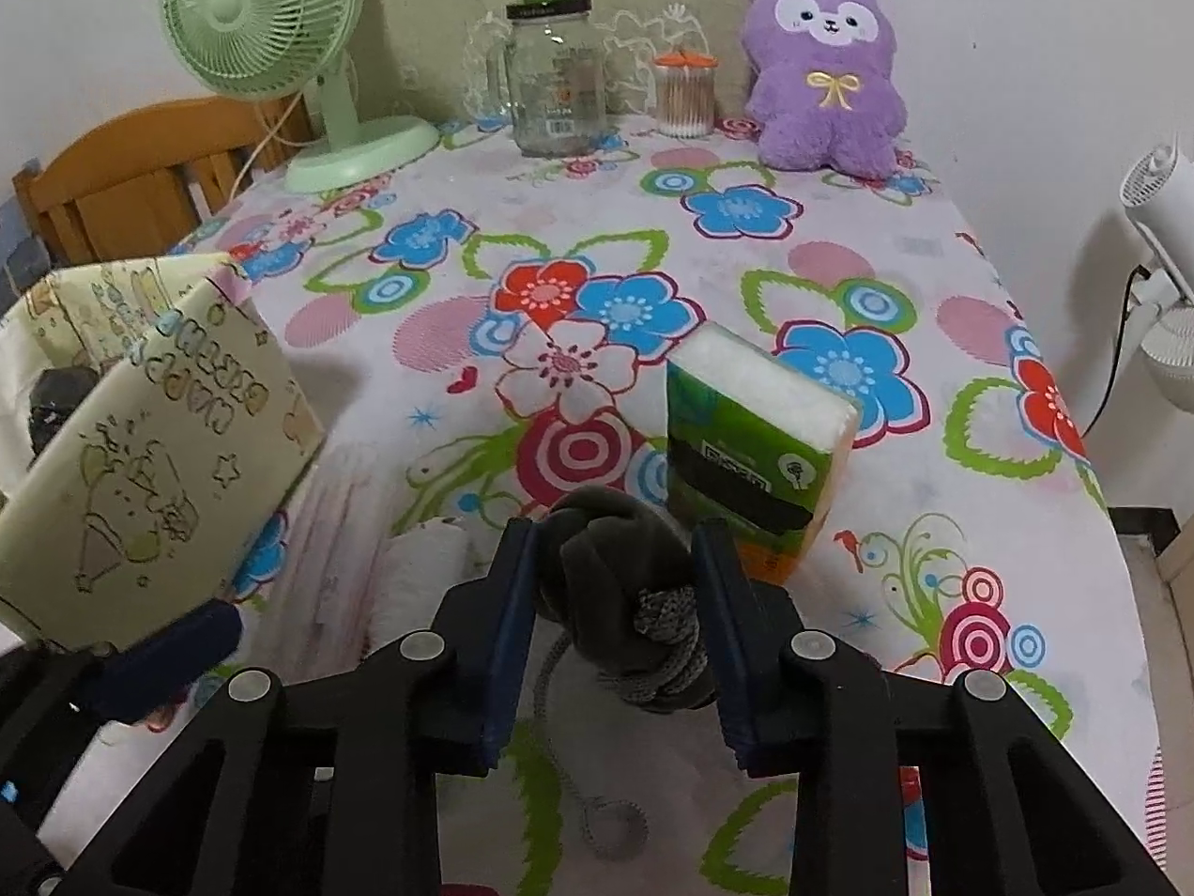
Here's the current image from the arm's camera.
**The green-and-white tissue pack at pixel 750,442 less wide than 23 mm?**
no

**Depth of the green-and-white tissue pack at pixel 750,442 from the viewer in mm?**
Looking through the camera, the green-and-white tissue pack at pixel 750,442 is about 144 mm away.

